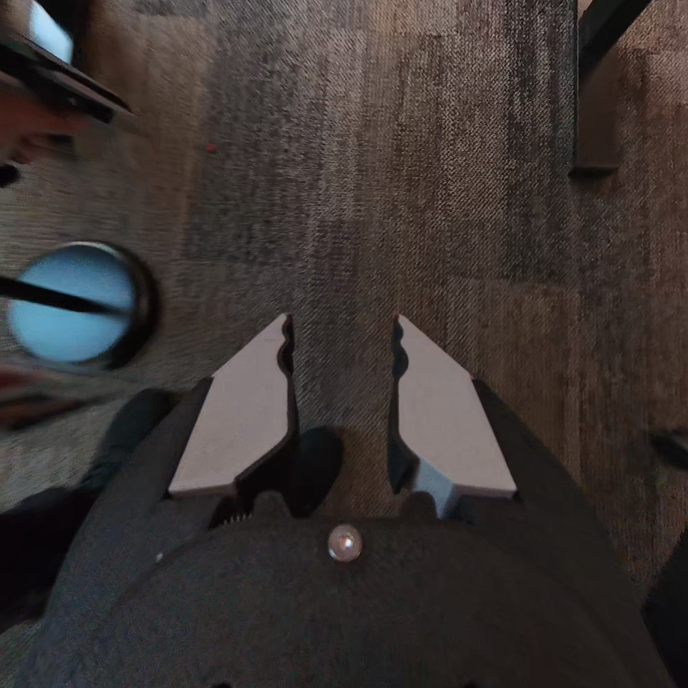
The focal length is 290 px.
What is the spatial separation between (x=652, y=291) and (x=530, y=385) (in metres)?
0.298

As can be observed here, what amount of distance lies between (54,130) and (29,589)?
38.6cm

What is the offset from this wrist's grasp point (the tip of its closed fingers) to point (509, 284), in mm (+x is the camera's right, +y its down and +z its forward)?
(312, -98, 390)

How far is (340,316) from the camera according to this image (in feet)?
1.754

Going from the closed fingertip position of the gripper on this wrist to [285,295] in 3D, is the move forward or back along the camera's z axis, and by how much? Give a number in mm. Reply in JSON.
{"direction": "forward", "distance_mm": 384}

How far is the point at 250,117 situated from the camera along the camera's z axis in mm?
568

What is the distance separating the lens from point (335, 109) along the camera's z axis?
572mm

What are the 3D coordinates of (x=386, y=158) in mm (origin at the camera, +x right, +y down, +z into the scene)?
(82, -363, 564)

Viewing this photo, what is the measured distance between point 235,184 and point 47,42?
0.447 metres

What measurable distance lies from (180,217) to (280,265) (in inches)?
8.37

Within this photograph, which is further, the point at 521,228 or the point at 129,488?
the point at 521,228

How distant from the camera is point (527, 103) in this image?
1.890 feet

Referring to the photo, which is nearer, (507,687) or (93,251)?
(507,687)

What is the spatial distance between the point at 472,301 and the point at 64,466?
78.2 centimetres

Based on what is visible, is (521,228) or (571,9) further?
(571,9)

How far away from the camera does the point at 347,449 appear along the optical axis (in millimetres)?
513

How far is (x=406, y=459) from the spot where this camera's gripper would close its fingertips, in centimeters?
9.4

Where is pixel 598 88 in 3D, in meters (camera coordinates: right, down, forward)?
(0.491, -0.492, 0.556)

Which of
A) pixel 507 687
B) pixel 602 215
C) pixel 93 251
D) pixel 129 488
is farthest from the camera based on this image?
pixel 602 215

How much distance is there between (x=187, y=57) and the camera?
57.7cm

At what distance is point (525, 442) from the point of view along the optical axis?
7.3 cm

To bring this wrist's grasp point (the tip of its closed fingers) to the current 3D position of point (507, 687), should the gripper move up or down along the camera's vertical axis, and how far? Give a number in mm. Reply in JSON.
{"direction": "down", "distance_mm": 57}

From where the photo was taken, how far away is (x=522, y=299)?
54.1 centimetres

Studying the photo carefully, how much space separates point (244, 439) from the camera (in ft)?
0.238

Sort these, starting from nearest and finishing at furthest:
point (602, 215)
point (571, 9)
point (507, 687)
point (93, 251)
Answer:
1. point (507, 687)
2. point (93, 251)
3. point (602, 215)
4. point (571, 9)

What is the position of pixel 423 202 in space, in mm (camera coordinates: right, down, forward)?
(152, -272, 556)

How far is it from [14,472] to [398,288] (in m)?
0.748
